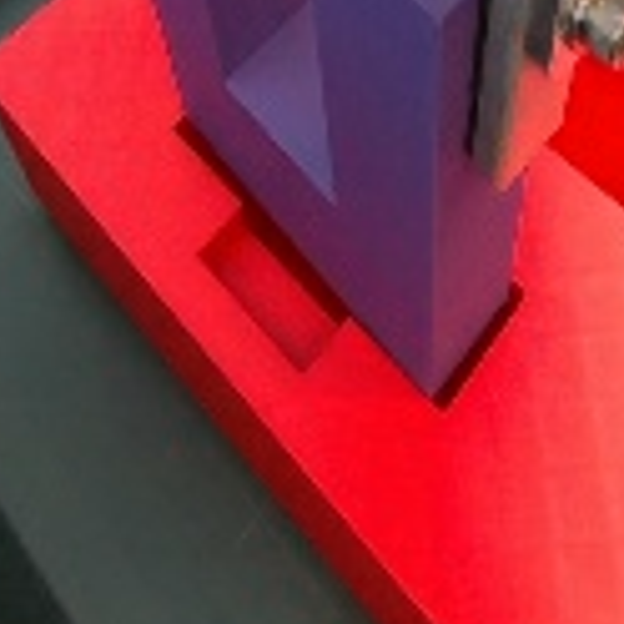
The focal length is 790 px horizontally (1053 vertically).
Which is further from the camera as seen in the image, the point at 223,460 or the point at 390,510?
the point at 223,460

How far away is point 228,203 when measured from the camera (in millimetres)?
221

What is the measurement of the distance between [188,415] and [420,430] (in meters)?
0.09

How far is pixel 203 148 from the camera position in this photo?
0.829 ft

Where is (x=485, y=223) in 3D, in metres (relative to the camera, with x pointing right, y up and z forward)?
(0.037, 0.014, 0.166)

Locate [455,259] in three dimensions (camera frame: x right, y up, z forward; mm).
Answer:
(30, 8, 162)

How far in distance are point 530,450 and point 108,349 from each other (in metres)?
0.15

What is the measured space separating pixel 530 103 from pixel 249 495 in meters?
0.15

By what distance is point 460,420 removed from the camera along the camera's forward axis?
190 mm

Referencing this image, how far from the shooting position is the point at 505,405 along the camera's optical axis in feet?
0.62

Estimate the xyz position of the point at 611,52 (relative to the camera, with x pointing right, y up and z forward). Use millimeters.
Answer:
(43, 28, 109)

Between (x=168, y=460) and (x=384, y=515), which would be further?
(x=168, y=460)

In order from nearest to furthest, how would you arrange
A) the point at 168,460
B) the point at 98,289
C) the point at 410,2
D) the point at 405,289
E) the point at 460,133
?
the point at 410,2, the point at 460,133, the point at 405,289, the point at 168,460, the point at 98,289

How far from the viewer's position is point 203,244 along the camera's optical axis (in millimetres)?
217

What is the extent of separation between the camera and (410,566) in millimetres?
178

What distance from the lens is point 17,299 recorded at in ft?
0.92

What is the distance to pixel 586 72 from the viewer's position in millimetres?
242

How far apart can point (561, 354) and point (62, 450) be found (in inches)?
6.11

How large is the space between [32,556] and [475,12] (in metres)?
0.19

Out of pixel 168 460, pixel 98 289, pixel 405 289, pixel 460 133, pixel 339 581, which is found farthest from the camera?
pixel 98 289

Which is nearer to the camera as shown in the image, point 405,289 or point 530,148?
point 530,148

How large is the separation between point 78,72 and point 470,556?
160mm

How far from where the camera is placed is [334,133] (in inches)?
6.31
